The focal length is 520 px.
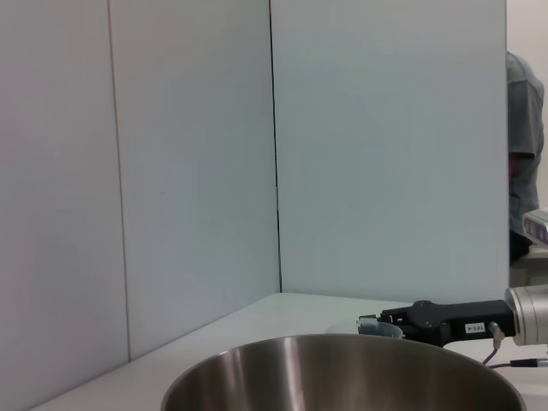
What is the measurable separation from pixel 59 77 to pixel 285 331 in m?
0.44

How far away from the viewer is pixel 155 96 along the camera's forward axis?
2.274 feet

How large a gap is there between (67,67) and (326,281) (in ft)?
1.88

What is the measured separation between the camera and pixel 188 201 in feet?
2.47

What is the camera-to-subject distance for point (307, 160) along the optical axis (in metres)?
0.95

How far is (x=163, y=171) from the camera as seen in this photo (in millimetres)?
707

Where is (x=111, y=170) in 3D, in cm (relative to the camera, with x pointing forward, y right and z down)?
(62.7, -18.7, -4.4)

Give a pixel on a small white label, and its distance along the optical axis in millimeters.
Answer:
(475, 327), 511 millimeters

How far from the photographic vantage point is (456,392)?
14.18 inches

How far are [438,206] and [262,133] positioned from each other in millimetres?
328

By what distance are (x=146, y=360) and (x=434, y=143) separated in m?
0.54

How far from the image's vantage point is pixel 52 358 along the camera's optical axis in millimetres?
556

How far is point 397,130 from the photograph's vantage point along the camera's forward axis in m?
0.86

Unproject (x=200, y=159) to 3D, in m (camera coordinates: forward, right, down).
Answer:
(0.778, -0.101, -0.072)

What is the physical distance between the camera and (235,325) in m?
0.78

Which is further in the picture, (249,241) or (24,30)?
(249,241)

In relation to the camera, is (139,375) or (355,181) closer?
(139,375)

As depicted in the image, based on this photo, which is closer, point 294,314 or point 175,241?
point 175,241
